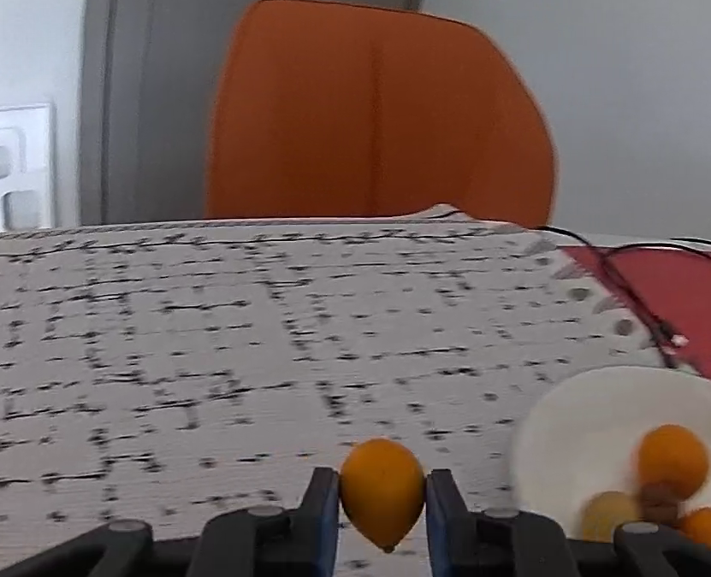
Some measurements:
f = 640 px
The distance between the lens and the spot at pixel [282, 302] is 37.2 cm.
Of the pair the spot at pixel [610, 80] and the spot at pixel [28, 175], the one farther out is the spot at pixel [28, 175].
Comparing the spot at pixel [623, 101] and the spot at pixel [678, 556], the smaller distance from the camera belongs to the spot at pixel [678, 556].
The estimated depth of the spot at pixel [126, 1] from the camera is 136.1 cm.
The spot at pixel [28, 175] and the spot at pixel [507, 379] sit about 147.9 cm from each other.
The distance between the camera and the spot at pixel [507, 379] comes out to 34.4 cm.
The distance of the spot at pixel [623, 101] from the spot at pixel [126, 1] is about 113.9 cm.
